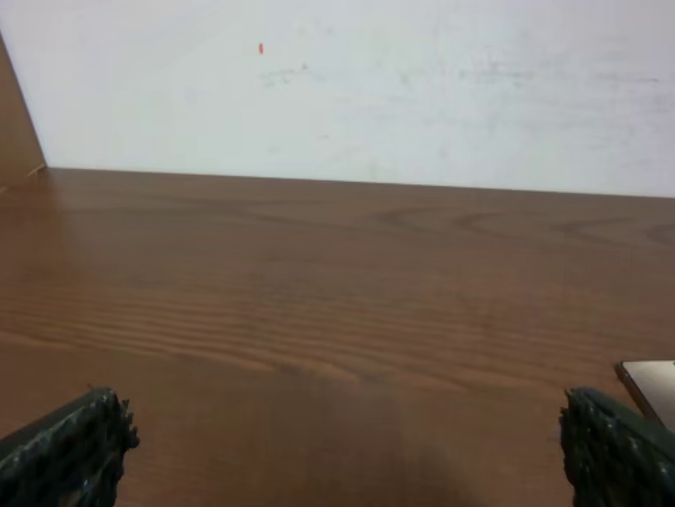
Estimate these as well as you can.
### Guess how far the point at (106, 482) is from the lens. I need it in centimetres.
8.6cm

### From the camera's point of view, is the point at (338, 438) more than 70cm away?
No

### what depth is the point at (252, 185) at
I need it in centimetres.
61.2cm

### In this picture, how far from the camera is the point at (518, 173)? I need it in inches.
23.1in

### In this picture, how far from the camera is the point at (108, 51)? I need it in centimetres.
58.5cm

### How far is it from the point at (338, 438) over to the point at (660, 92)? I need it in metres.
0.531m

